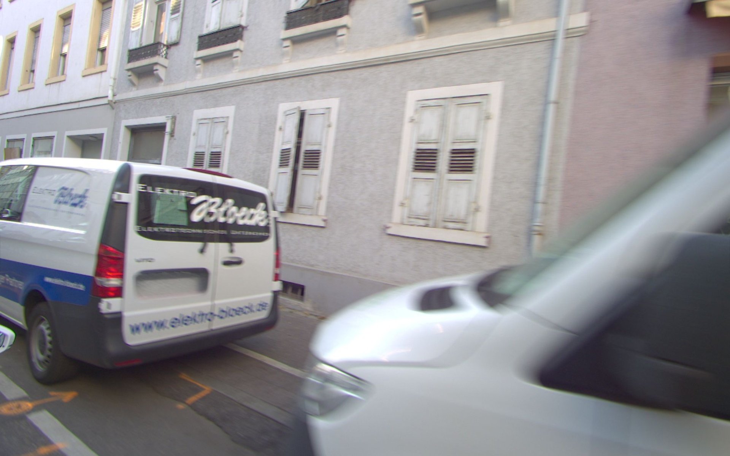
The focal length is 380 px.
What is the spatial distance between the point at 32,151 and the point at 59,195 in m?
13.2

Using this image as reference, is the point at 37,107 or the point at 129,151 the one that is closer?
the point at 129,151

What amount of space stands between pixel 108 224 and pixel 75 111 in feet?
38.0

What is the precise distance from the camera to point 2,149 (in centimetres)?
1416

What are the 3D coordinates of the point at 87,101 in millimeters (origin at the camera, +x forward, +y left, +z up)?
(10795, 8034, 3789)

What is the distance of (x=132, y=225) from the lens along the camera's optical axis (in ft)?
9.18

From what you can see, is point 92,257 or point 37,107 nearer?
point 92,257

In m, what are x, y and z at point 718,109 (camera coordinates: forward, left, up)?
(1.12, -1.05, 0.37)

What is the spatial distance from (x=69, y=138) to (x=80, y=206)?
11.3m

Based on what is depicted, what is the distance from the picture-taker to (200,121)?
26.6ft

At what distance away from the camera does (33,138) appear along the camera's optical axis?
12.7m

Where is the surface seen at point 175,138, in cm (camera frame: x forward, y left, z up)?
(856, 435, 220)

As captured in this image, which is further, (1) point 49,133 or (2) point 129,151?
(1) point 49,133

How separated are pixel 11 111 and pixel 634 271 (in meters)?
19.7

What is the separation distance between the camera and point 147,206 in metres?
2.84

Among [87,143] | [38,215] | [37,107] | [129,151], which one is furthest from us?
[37,107]

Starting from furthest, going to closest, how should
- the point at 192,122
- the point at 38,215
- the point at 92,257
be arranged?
1. the point at 192,122
2. the point at 38,215
3. the point at 92,257

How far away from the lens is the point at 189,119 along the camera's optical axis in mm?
8352

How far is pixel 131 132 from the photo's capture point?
9903 millimetres

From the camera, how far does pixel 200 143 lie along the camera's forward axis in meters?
8.05

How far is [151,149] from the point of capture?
9540mm

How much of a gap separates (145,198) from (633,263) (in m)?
3.11

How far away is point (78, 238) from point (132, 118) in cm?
827
